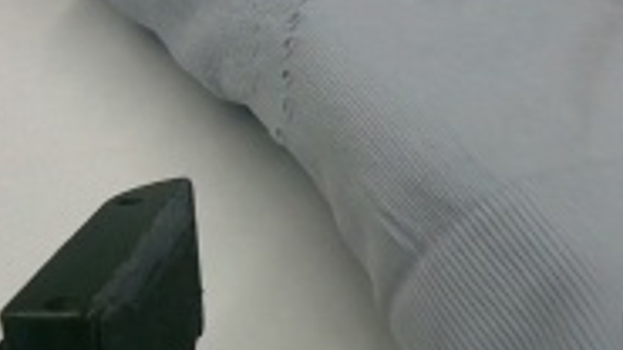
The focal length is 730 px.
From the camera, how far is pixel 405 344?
169mm

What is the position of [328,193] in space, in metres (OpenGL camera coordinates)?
(0.005, -0.005, -0.199)

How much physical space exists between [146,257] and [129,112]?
0.169 m

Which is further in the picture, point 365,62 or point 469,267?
point 365,62

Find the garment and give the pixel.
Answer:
(530, 109)

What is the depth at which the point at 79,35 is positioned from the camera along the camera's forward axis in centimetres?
28.4

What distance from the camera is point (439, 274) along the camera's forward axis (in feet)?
0.543

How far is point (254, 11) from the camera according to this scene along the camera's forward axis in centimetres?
22.5

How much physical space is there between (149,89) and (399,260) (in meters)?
0.125

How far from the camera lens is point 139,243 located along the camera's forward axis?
0.300 feet

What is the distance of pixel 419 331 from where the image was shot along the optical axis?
0.539ft

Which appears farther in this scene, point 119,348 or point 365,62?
point 365,62

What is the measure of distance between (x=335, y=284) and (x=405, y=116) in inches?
1.92

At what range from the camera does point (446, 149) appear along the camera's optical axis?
0.180 m

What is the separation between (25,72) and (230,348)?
0.141 m

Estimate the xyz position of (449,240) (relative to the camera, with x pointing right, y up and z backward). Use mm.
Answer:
(32, -15, -167)

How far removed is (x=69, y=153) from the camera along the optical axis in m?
0.240

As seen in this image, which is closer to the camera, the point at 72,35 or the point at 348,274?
the point at 348,274
